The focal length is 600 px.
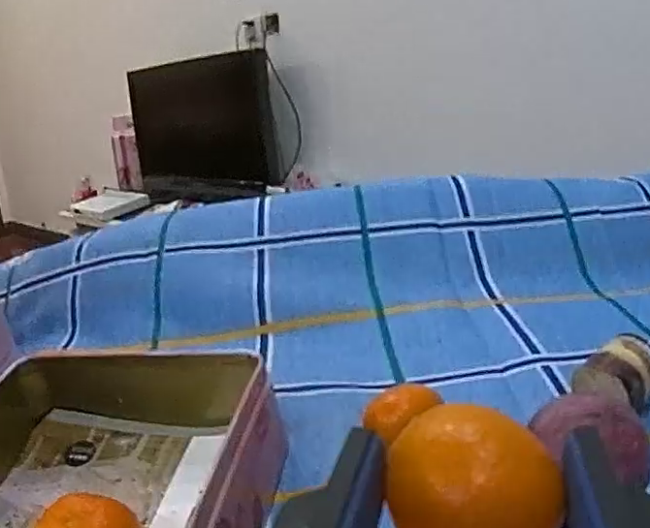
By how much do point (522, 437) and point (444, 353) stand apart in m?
0.23

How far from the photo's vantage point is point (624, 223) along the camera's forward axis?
0.41 m

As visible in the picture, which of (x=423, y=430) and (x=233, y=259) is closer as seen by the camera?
(x=423, y=430)

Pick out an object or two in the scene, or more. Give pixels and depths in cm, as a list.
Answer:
- open pink tin [243, 408]: 22.7 cm

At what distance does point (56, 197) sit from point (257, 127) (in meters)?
2.01

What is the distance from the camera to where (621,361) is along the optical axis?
0.24 meters

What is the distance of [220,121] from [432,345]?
1731 millimetres

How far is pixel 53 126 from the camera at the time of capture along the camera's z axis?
10.070ft

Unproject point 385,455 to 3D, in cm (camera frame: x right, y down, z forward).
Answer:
(1.1, 3.9, 11.6)

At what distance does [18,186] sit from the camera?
366.1cm

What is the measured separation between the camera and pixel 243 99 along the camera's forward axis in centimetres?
184.1

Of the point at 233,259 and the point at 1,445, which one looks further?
the point at 233,259

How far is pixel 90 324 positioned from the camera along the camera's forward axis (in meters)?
0.42

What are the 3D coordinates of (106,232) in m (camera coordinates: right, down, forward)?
(-0.186, -0.028, 0.476)

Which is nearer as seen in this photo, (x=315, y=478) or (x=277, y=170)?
(x=315, y=478)

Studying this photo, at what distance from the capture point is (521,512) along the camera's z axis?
0.326ft

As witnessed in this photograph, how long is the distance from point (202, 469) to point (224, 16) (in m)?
2.01

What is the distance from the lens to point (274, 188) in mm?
1779
